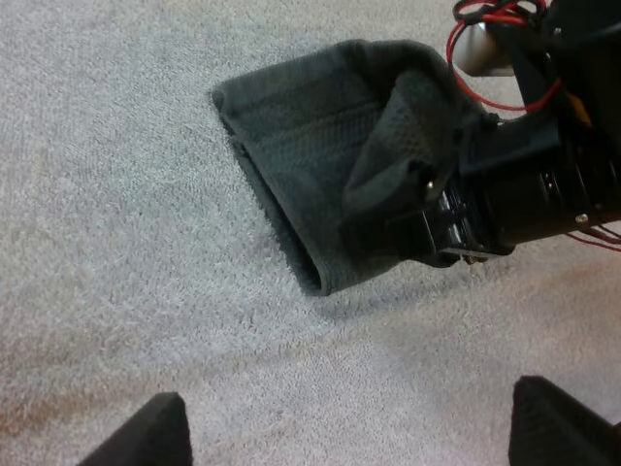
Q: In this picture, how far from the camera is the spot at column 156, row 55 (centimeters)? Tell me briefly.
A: I'd say 38.1cm.
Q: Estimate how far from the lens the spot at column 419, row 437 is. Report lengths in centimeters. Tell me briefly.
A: Close to 42.4cm.
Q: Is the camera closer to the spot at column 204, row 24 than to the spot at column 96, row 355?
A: No.
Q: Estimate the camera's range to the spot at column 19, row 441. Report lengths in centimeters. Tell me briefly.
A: It's about 30.9cm away.
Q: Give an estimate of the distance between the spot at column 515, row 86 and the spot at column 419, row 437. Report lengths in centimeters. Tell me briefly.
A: My estimate is 31.3cm.
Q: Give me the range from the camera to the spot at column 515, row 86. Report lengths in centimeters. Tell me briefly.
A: 52.8cm, roughly.
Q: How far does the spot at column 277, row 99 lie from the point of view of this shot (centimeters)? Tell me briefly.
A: Estimated at 41.1cm.
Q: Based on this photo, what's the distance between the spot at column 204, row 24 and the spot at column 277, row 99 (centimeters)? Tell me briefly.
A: 6.8cm or so.
